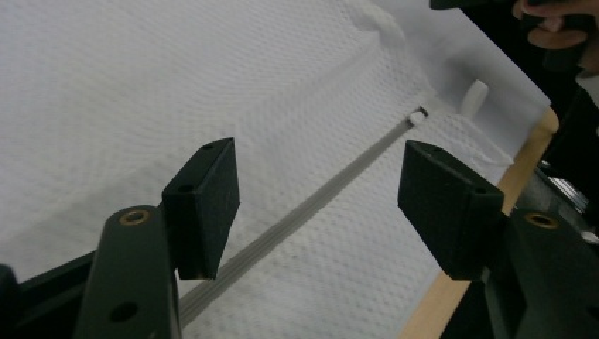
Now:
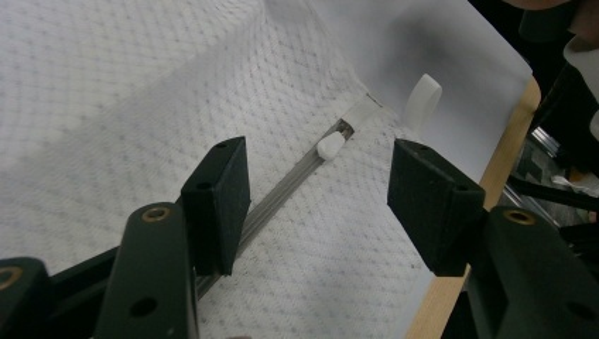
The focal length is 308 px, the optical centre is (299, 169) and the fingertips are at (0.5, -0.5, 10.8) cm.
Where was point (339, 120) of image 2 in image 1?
[419, 106]
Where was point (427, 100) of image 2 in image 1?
[477, 96]
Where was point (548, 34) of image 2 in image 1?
[565, 65]
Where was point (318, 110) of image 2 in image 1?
[406, 100]
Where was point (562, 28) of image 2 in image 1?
[574, 62]
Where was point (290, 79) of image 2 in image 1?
[389, 80]
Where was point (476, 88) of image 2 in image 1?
[507, 107]
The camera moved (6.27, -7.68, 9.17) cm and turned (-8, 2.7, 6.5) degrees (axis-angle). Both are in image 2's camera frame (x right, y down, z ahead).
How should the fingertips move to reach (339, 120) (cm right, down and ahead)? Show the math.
Match in image 1: (419, 106)
Lens distortion: small
Without the rotation = (419, 106) rotated by (8, -2.7, -6.5) degrees = (397, 48)
Parallax in y = 48 − 120 = -72 px
Pixels from centre = 48 − 169 = -121 px
Depth = (focal length × move down − pixels from centre × move ahead) ÷ parallax = (308 × (-7.68) − (-121) × 9.17) ÷ (-72) = (-2365.44 − (-1109.57)) ÷ (-72) = -1255.87 ÷ (-72) = 17.4 cm
Right of the camera = (x − centre x) × depth ÷ focal length = (339 − 299) × 17.4 ÷ 308 = 2.3 cm
Down from the camera = (y − centre y) × depth ÷ focal length = (120 − 169) × 17.4 ÷ 308 = -2.8 cm
Offset = (right, down, depth) − fingertips = (2.3, -2.8, 17.4) − (0.5, -0.5, 10.8) = (1.8, -2.3, 6.6) cm
If I closed now, would that point be between the fingertips? no
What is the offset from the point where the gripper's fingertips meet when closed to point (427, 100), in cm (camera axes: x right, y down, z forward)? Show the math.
Match in image 1: (477, 96)
Lens distortion: small
Without the rotation = (477, 96) rotated by (8, -2.7, -6.5) degrees = (454, 32)
Parallax in y = 32 − 100 = -68 px
Pixels from centre = 32 − 169 = -137 px
Depth = (focal length × move down − pixels from centre × move ahead) ÷ parallax = (308 × (-7.68) − (-137) × 9.17) ÷ (-68) = (-2365.44 − (-1256.29)) ÷ (-68) = -1109.15 ÷ (-68) = 16.3 cm
Right of the camera = (x − centre x) × depth ÷ focal length = (427 − 299) × 16.3 ÷ 308 = 6.8 cm
Down from the camera = (y − centre y) × depth ÷ focal length = (100 − 169) × 16.3 ÷ 308 = -3.7 cm
Offset = (right, down, depth) − fingertips = (6.8, -3.7, 16.3) − (0.5, -0.5, 10.8) = (6.3, -3.2, 5.5) cm
If I closed now, would that point be between the fingertips? no
